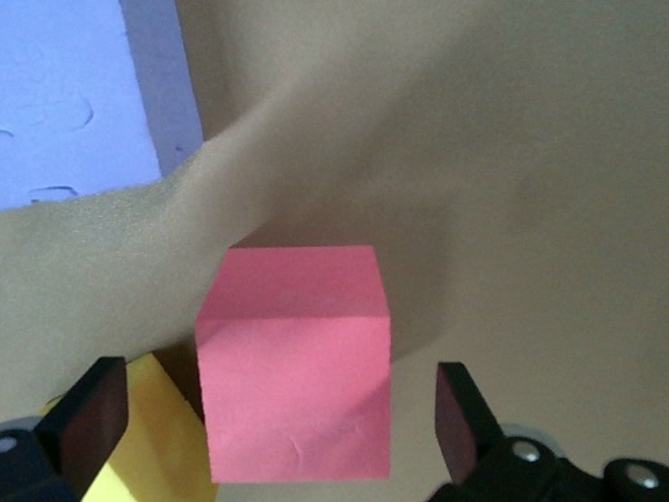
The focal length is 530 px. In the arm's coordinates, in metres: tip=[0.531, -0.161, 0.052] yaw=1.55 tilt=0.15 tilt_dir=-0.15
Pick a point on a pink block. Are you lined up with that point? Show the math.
Pink block: pixel (293, 319)
Where the gripper would land: (282, 387)
Offset right in the picture ≈ 0.004 m
Offset up in the picture ≈ 0.024 m
Picture right, in the arm's axes = (cos(yaw), sin(yaw)) = (cos(1.55), sin(1.55)) = (0.021, 1.000)
Picture up, in the arm's axes = (-sin(yaw), cos(yaw)) = (-1.000, 0.021)
Move = offset right · picture right + offset up · picture up = 0.004 · (0.021, 1.000) + 0.024 · (-1.000, 0.021) = (-0.024, 0.005) m
Goal = tip + move = (0.531, -0.161) + (-0.024, 0.005) = (0.507, -0.156) m
Distance to move = √((-0.024)² + 0.005²) = 0.025 m
Lined up (within 0.02 m)? 0.025 ≥ 0.02, so no
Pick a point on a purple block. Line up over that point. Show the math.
Purple block: pixel (53, 69)
Where the gripper would land: (282, 387)
Offset right in the picture ≈ -0.058 m
Offset up in the picture ≈ 0.099 m
Picture right, in the arm's axes = (cos(yaw), sin(yaw)) = (cos(1.55), sin(1.55)) = (0.021, 1.000)
Picture up, in the arm's axes = (-sin(yaw), cos(yaw)) = (-1.000, 0.021)
Move = offset right · picture right + offset up · picture up = -0.058 · (0.021, 1.000) + 0.099 · (-1.000, 0.021) = (-0.100, -0.056) m
Goal = tip + move = (0.531, -0.161) + (-0.100, -0.056) = (0.431, -0.217) m
Distance to move = √((-0.100)² + (-0.056)²) = 0.115 m
Lined up already (within 0.02 m)? 0.115 ≥ 0.02, so no
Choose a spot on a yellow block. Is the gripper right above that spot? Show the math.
Yellow block: pixel (158, 470)
Where the gripper would land: (282, 387)
Offset right in the picture ≈ -0.050 m
Offset up in the picture ≈ -0.048 m
Picture right, in the arm's axes = (cos(yaw), sin(yaw)) = (cos(1.55), sin(1.55)) = (0.021, 1.000)
Picture up, in the arm's axes = (-sin(yaw), cos(yaw)) = (-1.000, 0.021)
Move = offset right · picture right + offset up · picture up = -0.050 · (0.021, 1.000) + (-0.048) · (-1.000, 0.021) = (0.047, -0.051) m
Goal = tip + move = (0.531, -0.161) + (0.047, -0.051) = (0.578, -0.212) m
Distance to move = √(0.047² + (-0.051)²) = 0.069 m
Lined up (within 0.02 m)? 0.069 ≥ 0.02, so no
